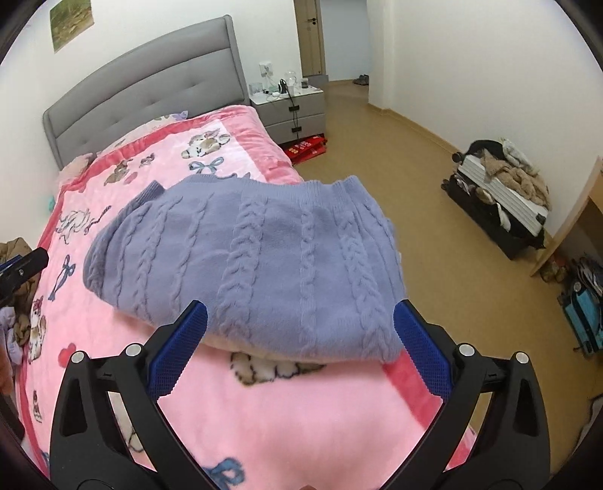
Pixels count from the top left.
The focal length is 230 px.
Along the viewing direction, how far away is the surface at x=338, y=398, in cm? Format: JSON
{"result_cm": 24.1}
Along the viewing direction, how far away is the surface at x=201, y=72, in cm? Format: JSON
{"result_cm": 109.4}
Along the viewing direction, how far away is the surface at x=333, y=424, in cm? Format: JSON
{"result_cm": 21.7}
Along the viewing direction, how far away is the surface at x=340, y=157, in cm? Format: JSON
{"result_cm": 150.3}
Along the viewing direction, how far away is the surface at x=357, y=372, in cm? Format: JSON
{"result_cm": 26.2}
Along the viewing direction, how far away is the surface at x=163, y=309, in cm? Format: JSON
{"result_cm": 24.9}
